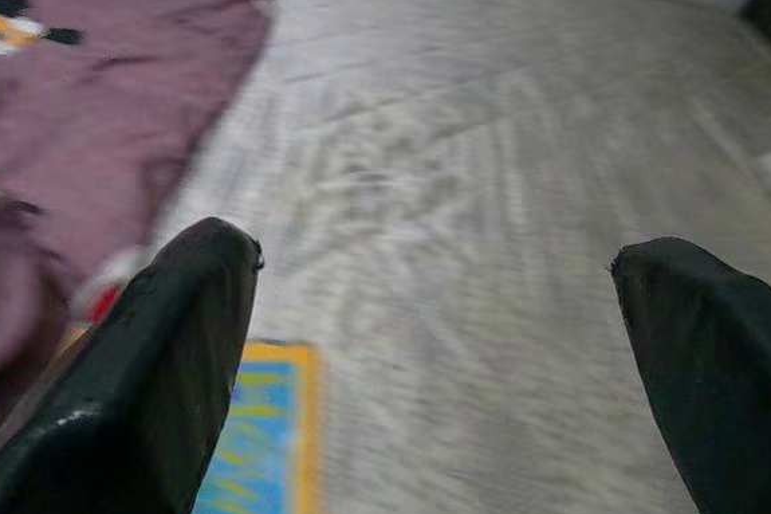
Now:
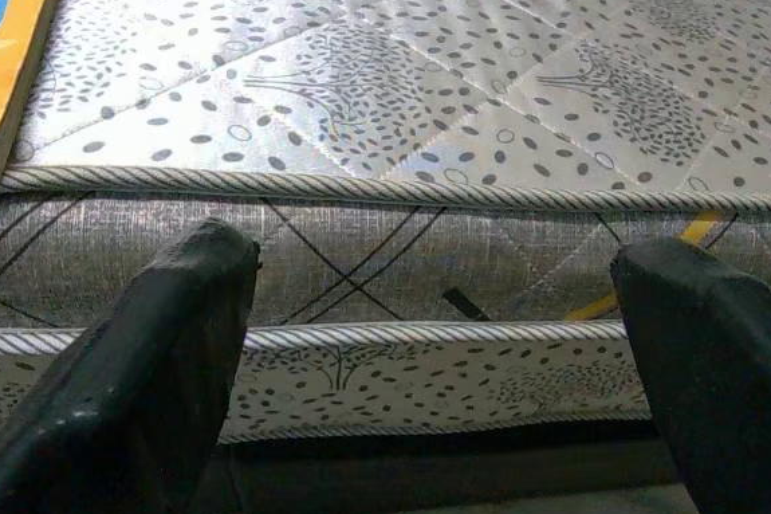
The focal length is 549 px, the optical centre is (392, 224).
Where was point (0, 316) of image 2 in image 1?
out of view
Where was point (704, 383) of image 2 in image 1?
on the gripper
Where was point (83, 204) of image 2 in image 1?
out of view
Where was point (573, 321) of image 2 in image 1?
out of view
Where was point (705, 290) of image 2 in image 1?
on the gripper
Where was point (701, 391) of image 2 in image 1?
on the gripper
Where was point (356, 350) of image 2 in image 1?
out of view
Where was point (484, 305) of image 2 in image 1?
out of view
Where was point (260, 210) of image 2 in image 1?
out of view
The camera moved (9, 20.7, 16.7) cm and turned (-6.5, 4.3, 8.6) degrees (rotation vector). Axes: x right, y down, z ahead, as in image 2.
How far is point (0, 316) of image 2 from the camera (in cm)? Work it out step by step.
Same point in image 1: out of view, so can't triangulate
Depth by eye ≈ 22.1 cm
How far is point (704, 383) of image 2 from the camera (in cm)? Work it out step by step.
Same point in image 1: it moves with the camera, so can't triangulate
Depth by eye ≈ 7.3 cm
